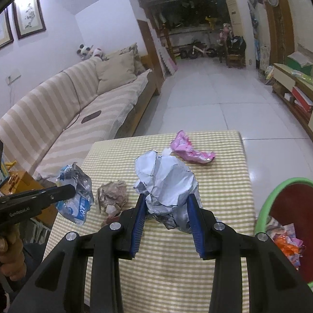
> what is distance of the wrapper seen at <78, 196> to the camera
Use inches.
7.0 in
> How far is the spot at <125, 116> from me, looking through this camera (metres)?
0.941 m
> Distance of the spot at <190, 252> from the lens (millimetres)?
226 mm
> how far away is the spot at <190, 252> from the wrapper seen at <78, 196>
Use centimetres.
21.4 cm
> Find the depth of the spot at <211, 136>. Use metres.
0.420 m
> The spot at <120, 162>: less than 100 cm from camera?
Yes
